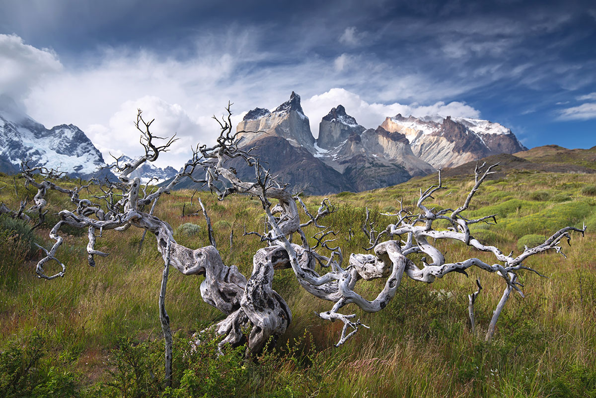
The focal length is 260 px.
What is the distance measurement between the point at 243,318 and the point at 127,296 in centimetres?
230

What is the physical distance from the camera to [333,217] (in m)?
9.27

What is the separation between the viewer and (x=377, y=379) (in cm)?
246

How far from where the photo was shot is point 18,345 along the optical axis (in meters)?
2.42

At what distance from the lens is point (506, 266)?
2773 mm

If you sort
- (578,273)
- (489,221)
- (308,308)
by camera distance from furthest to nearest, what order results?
(489,221) → (578,273) → (308,308)

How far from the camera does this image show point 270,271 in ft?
9.61

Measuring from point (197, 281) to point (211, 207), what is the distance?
8.22 metres

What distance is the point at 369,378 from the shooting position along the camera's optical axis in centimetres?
243

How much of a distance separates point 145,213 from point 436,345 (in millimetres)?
4246

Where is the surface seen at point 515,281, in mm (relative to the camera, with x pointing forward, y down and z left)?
(3490, 1088, -2883)

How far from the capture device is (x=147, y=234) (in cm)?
743

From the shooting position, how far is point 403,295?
4020mm

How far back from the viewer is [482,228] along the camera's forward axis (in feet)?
30.6

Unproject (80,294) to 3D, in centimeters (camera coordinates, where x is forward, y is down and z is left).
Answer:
(397, 143, 327)

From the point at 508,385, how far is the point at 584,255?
6.02m

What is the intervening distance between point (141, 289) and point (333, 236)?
5.51 metres

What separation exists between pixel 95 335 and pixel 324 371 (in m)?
2.73

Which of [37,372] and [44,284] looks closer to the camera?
[37,372]

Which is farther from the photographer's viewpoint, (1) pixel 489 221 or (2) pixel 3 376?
(1) pixel 489 221

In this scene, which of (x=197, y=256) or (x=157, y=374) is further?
(x=197, y=256)

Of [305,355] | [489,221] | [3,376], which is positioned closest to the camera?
[3,376]

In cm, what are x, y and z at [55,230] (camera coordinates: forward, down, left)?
(488, 58, 449)
